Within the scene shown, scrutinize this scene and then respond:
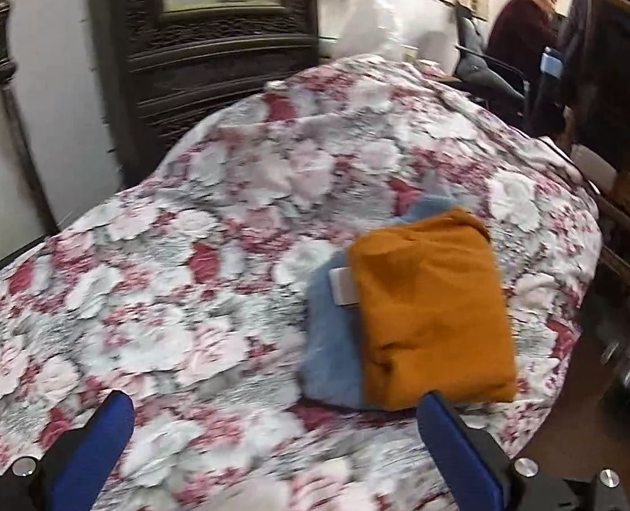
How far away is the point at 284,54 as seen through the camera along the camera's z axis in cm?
98.8

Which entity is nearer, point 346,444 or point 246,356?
point 346,444

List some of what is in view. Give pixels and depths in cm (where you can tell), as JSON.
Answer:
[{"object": "fan pole", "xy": [4, 99], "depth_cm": 53.0}, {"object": "folded blue cloth", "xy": [329, 341], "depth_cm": 44.5}, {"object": "floral-covered table", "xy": [145, 294], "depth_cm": 58.2}, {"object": "seated person", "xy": [525, 20]}, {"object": "painting", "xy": [217, 3], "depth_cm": 74.4}, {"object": "folded orange cloth", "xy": [434, 318], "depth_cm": 40.1}]

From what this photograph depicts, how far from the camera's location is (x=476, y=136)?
2.028ft

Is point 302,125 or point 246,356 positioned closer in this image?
point 246,356

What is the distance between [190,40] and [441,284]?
85.9 cm

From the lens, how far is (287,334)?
1.729ft

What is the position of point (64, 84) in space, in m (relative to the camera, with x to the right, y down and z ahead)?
(-0.636, -0.488, 0.664)

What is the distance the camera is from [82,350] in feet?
1.573

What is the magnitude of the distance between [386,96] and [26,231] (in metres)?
1.020

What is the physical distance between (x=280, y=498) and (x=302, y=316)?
310 mm

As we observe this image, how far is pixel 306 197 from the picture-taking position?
0.708m

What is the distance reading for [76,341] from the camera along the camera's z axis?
1.610 ft

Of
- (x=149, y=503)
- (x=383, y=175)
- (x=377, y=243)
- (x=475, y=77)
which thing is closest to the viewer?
(x=149, y=503)

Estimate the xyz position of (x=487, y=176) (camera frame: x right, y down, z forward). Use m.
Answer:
(0.313, -0.149, 0.564)

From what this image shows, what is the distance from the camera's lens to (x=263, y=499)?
272 mm

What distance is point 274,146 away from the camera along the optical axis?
2.354ft

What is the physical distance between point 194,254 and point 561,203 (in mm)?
707
